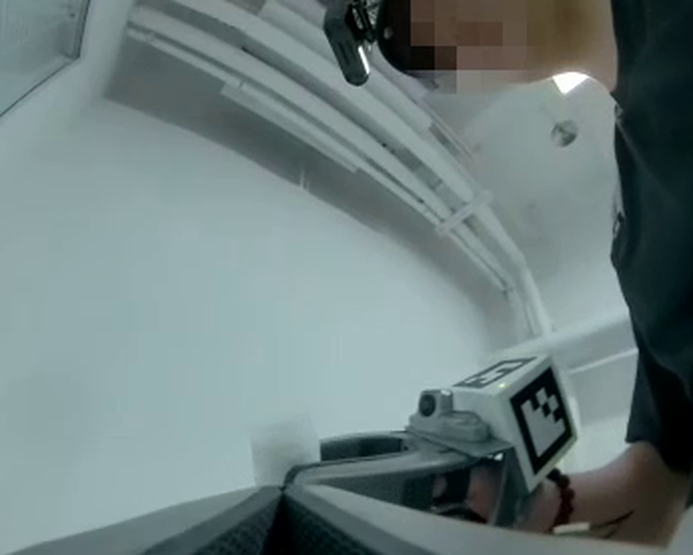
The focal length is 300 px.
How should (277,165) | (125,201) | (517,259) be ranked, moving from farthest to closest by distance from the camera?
1. (517,259)
2. (277,165)
3. (125,201)

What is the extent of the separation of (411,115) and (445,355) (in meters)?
1.367

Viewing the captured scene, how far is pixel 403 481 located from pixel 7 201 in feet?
3.979

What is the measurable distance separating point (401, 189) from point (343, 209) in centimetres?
35.7

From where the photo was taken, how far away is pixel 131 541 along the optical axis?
0.146 ft

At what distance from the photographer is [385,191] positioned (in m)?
2.367

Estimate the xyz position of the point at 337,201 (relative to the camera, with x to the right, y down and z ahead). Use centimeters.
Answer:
(-4.6, -45.4, 182.3)

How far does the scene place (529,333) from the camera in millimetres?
2190

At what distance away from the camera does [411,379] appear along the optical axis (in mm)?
1504

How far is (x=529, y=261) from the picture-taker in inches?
99.08

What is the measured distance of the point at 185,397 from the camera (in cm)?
74.0

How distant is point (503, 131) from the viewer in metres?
2.127

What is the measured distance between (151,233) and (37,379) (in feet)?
2.008

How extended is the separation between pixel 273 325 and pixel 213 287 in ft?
0.866

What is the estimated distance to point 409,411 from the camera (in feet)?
4.549

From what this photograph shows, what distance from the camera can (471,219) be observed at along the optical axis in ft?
6.944

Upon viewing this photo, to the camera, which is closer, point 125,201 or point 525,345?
point 125,201

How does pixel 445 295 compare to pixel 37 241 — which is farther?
pixel 445 295

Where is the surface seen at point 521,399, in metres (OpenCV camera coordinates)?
(0.110, 0.069, 0.169)

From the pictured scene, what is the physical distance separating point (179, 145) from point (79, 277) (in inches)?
32.00

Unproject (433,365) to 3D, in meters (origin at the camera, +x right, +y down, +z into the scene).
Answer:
(0.512, 0.490, 1.701)

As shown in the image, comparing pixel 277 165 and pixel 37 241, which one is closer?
pixel 37 241

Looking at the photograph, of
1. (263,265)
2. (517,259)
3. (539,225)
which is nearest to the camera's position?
(263,265)
